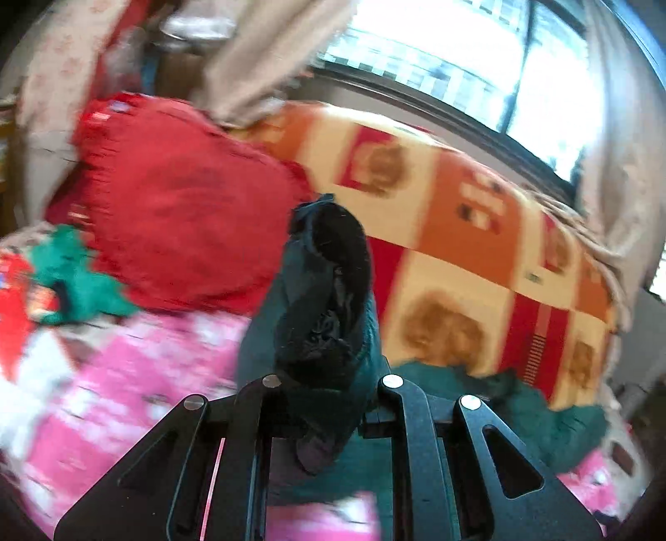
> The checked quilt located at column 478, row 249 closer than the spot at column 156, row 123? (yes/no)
No
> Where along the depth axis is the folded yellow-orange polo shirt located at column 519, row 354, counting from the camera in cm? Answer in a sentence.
There isn't a folded yellow-orange polo shirt in this view.
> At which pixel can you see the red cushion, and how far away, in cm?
column 178, row 200, 30.2 cm
